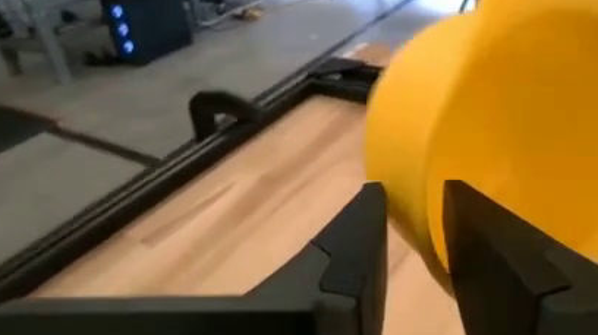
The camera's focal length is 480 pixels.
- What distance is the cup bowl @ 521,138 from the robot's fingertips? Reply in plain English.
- The cup bowl @ 521,138 sits 4.5 centimetres from the gripper's fingertips.
